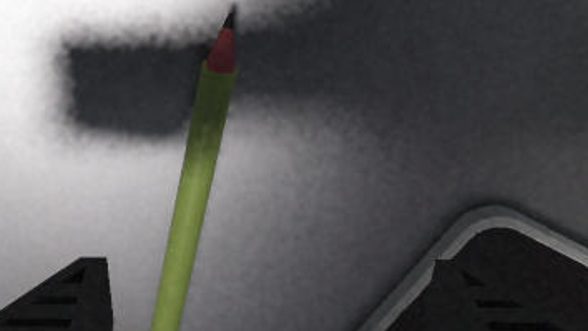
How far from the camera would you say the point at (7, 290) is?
19.9 cm
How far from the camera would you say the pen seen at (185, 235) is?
18.6 cm
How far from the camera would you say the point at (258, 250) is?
20.1 cm
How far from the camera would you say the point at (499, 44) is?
17.7 cm
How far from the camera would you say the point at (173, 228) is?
18.6 cm
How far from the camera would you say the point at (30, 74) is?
16.7 cm
